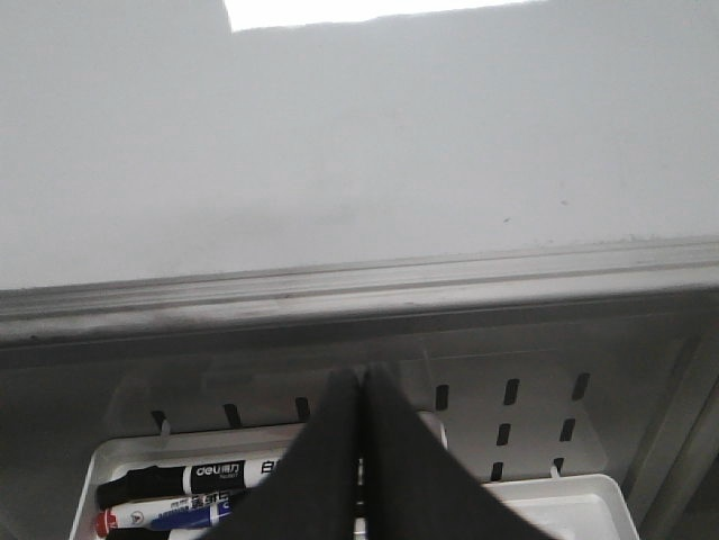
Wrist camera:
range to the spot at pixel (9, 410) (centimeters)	29.9
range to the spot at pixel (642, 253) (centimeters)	20.3
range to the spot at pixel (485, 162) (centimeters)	20.8
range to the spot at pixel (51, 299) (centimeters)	20.2
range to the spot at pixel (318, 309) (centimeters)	19.7
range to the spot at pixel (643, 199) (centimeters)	20.8
